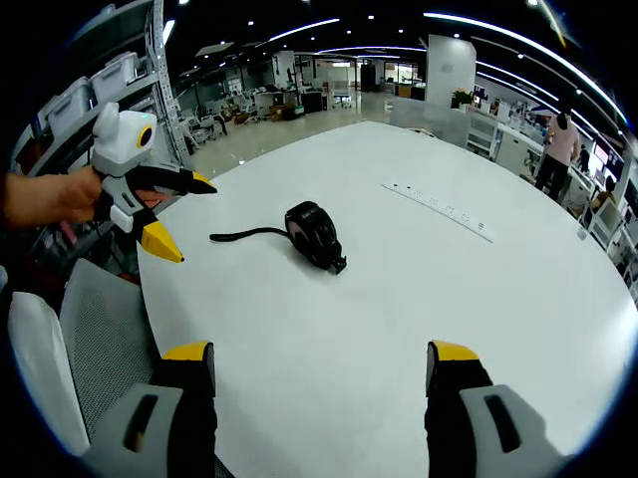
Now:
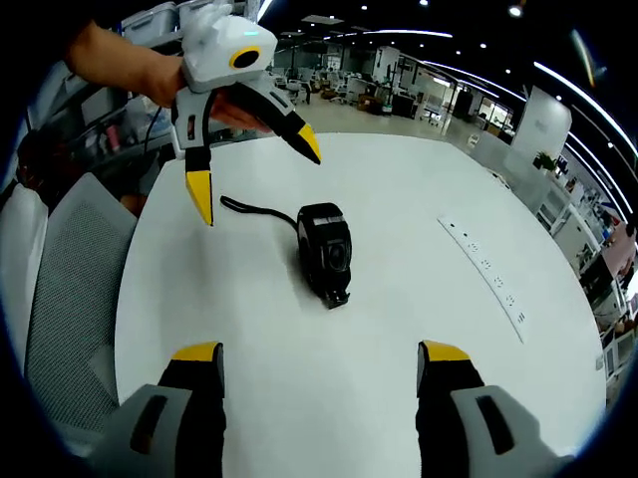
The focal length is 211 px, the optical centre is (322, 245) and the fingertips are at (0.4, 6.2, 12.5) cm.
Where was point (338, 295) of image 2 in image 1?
[338, 262]
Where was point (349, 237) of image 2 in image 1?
[328, 218]
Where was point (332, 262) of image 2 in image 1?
[325, 238]
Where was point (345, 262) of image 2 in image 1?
[333, 235]
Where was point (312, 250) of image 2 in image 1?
[308, 237]
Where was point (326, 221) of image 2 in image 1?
[309, 213]
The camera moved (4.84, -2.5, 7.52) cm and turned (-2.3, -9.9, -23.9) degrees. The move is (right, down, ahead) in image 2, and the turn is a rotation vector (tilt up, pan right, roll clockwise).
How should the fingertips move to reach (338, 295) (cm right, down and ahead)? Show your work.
In image 1: (338, 262)
Lens distortion: small
Without the rotation = (338, 262) rotated by (2.3, 9.9, 23.9) degrees = (368, 267)
Shift in x = 368 - 338 = 30 px
Pixels from centre = 368 - 322 = 46 px
Depth = (focal length * move right - pixels from centre * move ahead) / shift = (211 * 4.84 - 46 * 7.52) / 30 = (1021.24 - 345.92) / 30 = 675.32 / 30 = 22.5 cm
Right of the camera = (x - centre x) * depth / focal length = (338 - 322) * 22.5 / 211 = 1.7 cm
Down from the camera = (y - centre y) * depth / focal length = (295 - 245) * 22.5 / 211 = 5.3 cm
From the fingertips = (right, down, depth) - fingertips = (1.7, 5.3, 22.5) - (0.4, 6.2, 12.5) = (1.3, -0.9, 10.0) cm
Between the fingers? no
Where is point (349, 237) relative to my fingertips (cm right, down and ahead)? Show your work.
In image 1: (328, 218)
Lens distortion: small
Without the rotation = (328, 218) rotated by (2.3, 9.9, 23.9) degrees = (377, 221)
Shift in x = 377 - 349 = 28 px
Pixels from centre = 377 - 322 = 55 px
Depth = (focal length * move right - pixels from centre * move ahead) / shift = (211 * 4.84 - 55 * 7.52) / 28 = (1021.24 - 413.6) / 28 = 607.64 / 28 = 21.7 cm
Right of the camera = (x - centre x) * depth / focal length = (349 - 322) * 21.7 / 211 = 2.8 cm
Down from the camera = (y - centre y) * depth / focal length = (237 - 245) * 21.7 / 211 = -0.8 cm
From the fingertips = (right, down, depth) - fingertips = (2.8, -0.8, 21.7) - (0.4, 6.2, 12.5) = (2.4, -7.0, 9.2) cm
Between the fingers? no
